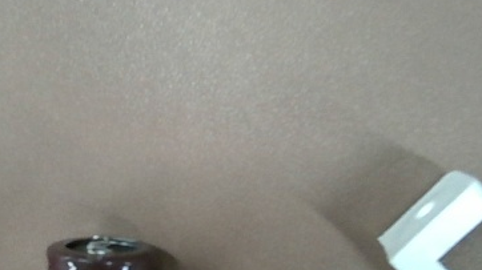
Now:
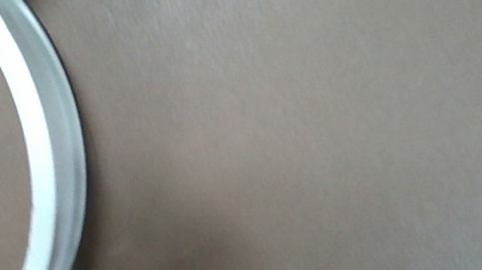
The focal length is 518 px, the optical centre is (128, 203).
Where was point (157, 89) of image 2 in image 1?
out of view
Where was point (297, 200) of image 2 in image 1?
out of view
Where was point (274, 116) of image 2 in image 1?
out of view
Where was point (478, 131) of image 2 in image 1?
out of view
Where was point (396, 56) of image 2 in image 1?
out of view
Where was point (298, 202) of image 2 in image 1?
out of view
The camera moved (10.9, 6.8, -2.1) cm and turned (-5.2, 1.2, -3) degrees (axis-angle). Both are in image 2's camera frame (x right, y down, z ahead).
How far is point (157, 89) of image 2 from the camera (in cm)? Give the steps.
Match in image 1: out of view, so can't triangulate
Estimated depth ≈ 15.4 cm
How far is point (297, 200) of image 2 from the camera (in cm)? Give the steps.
Match in image 1: out of view, so can't triangulate
Estimated depth ≈ 14.8 cm
